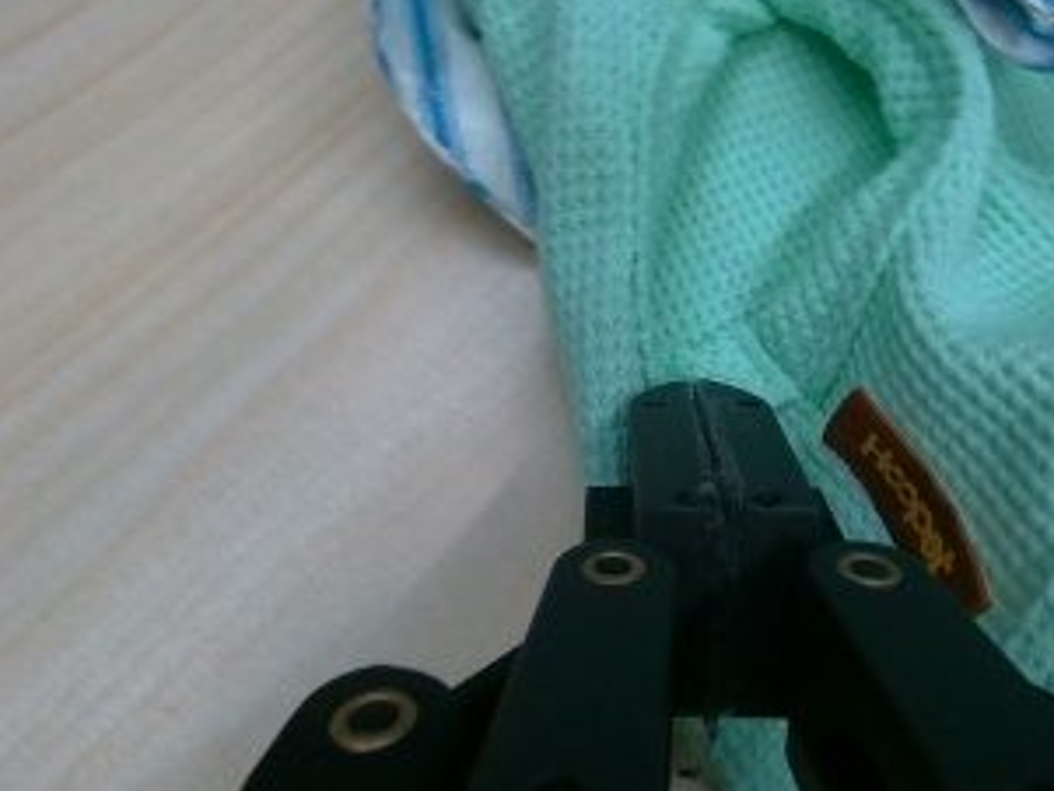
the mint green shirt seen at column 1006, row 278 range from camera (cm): 11
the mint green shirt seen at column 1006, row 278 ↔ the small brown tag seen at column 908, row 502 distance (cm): 4
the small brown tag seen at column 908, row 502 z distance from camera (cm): 9
